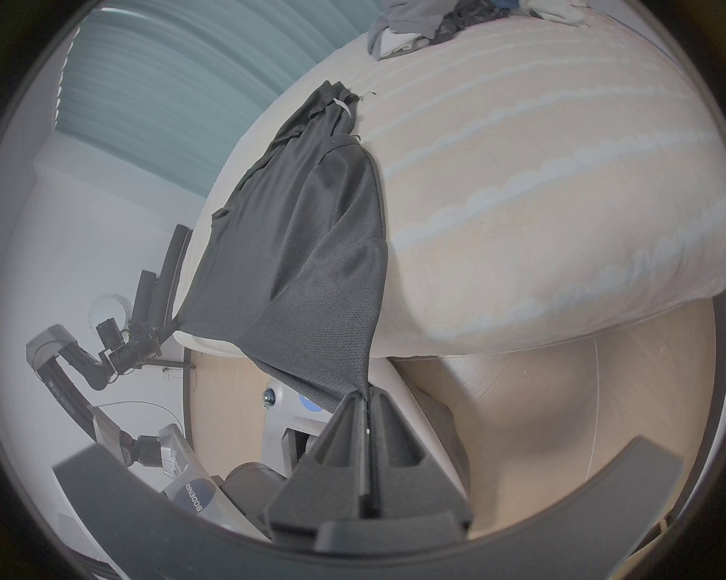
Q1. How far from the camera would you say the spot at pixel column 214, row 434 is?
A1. 1.139 metres

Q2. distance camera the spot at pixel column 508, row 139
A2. 0.101 metres

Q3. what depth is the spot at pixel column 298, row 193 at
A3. 0.217 metres

